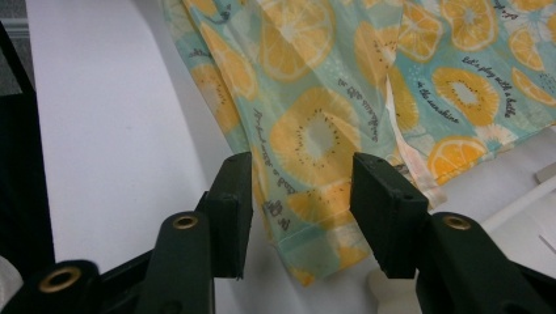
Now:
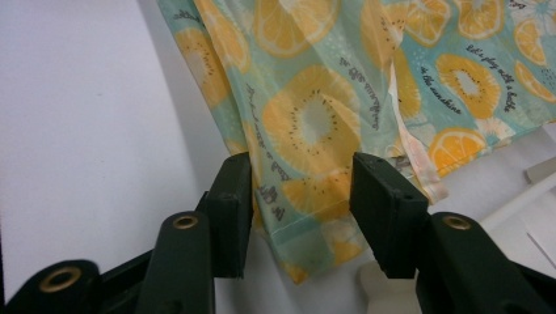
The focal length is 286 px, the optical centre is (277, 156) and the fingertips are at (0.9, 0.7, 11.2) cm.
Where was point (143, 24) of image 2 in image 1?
[163, 63]
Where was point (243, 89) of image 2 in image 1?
[250, 115]
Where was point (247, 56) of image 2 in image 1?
[254, 84]
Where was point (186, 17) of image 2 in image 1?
[200, 55]
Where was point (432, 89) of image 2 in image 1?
[429, 102]
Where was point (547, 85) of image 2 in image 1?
[546, 89]
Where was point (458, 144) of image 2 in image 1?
[457, 152]
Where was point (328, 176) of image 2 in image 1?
[332, 186]
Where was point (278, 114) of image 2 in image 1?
[285, 133]
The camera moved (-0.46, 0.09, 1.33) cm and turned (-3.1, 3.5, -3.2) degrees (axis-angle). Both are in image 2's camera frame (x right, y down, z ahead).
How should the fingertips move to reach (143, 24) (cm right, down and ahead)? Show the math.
Match in image 1: (163, 63)
Lens distortion: small
With the camera's turn undone = (163, 63) rotated by (3.1, -3.5, 3.2) degrees = (146, 36)
Disparity in y = 36 − 24 = 12 px
Pixels from centre = 36 − 156 = -120 px
Depth = (focal length × move down − pixels from centre × move ahead) / disparity = (286 × 0.09 − (-120) × 1.33) / 12 = (25.74 − (-159.6)) / 12 = 185.34 / 12 = 15.4 cm
Right of the camera = (x − centre x) × depth / focal length = (143 − 277) × 15.4 / 286 = -7.2 cm
Down from the camera = (y − centre y) × depth / focal length = (24 − 156) × 15.4 / 286 = -7.1 cm
From the fingertips = (right, down, depth) − fingertips = (-7.2, -7.1, 15.4) − (0.9, 0.7, 11.2) = (-8.1, -7.8, 4.2) cm
Is that point where the fingertips would close? no
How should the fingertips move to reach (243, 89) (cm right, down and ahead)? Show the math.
Match in image 1: (250, 115)
Lens distortion: small
With the camera's turn undone = (250, 115) rotated by (3.1, -3.5, 3.2) degrees = (235, 97)
Disparity in x = 235 − 243 = -8 px, too small to triangulate
Estimated depth ≈ 10.9 cm
Right of the camera = (x − centre x) × depth / focal length = (243 − 277) × 10.9 / 286 = -1.3 cm
Down from the camera = (y − centre y) × depth / focal length = (89 − 156) × 10.9 / 286 = -2.6 cm
From the fingertips = (right, down, depth) − fingertips = (-1.3, -2.6, 10.9) − (0.9, 0.7, 11.2) = (-2.2, -3.3, -0.3) cm
Is that point where the fingertips would close? no
